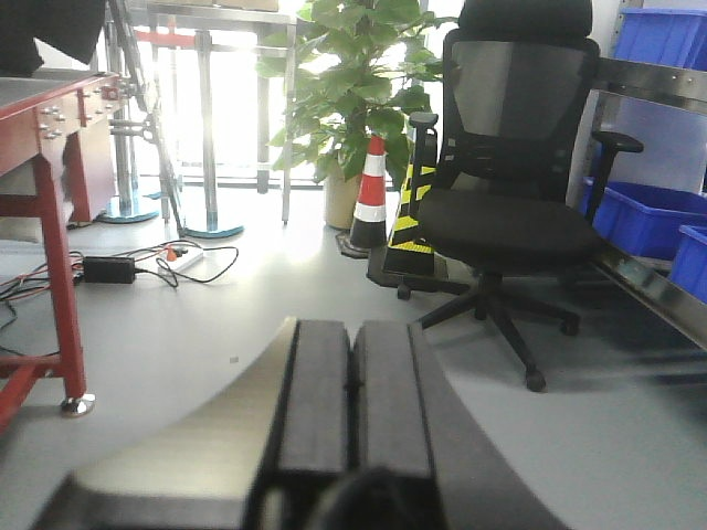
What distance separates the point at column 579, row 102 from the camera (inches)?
72.9 inches.

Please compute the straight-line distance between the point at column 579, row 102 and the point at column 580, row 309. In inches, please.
I get 32.3 inches.

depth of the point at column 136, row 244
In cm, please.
Close to 244.8 centimeters.

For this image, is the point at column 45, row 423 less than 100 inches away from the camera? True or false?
true

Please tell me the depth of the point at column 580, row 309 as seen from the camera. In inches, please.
Maybe 85.6 inches.

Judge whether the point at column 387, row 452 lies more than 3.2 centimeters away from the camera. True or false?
true

